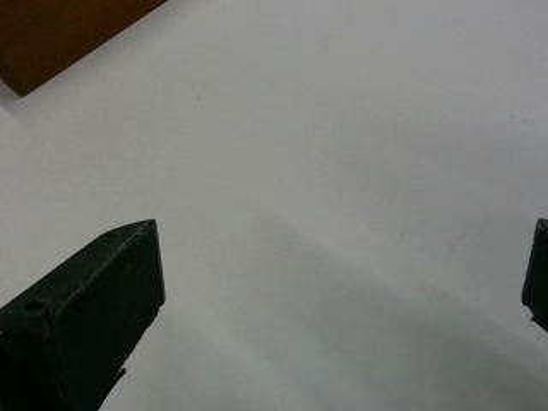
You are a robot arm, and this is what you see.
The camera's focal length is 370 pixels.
Q: Seen from the camera, which is farther off, the wooden box at (38, 33) or the spot at pixel (112, 202)?
A: The wooden box at (38, 33) is deeper.
Q: Estimate the camera's range to the spot at pixel (148, 137).
A: That's 20.1 cm.
Q: Is it the spot at pixel (202, 24) or the spot at pixel (110, 259) that's closer to the camera?
A: Going with the spot at pixel (110, 259).
Q: Compute the depth of the spot at pixel (72, 129) in camera coordinates.
A: Roughly 21.9 cm from the viewpoint.
Q: Where along the depth axis is the spot at pixel (516, 131), counting from the camera?
A: It's roughly 15.4 cm from the lens.
Q: how far away is the spot at pixel (485, 357) from the camera in this shot
A: I'd estimate 11.1 cm.
